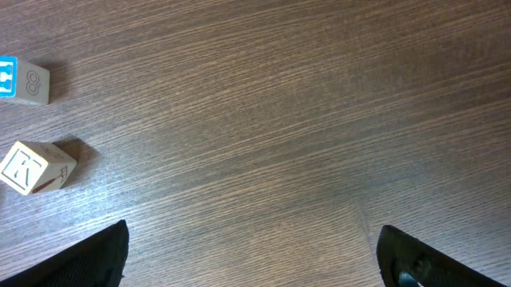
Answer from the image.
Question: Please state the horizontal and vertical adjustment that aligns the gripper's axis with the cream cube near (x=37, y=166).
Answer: left: 15.6 cm and down: 2.1 cm

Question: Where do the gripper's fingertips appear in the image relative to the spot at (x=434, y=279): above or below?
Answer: above

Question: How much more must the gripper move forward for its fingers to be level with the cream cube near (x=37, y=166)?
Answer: about 8.8 cm

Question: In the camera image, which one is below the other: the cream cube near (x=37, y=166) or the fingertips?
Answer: the fingertips

